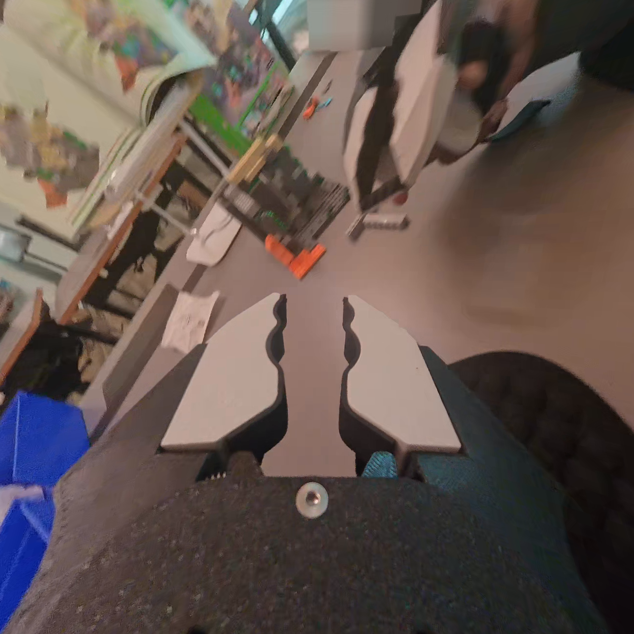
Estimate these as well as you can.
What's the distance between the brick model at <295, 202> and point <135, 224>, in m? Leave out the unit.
1.696
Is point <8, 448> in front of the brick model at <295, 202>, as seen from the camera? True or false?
false
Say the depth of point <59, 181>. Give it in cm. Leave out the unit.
36.9
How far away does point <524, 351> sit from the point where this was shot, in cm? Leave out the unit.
17.2
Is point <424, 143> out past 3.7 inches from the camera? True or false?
true
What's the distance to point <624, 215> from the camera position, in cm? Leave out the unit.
17.1
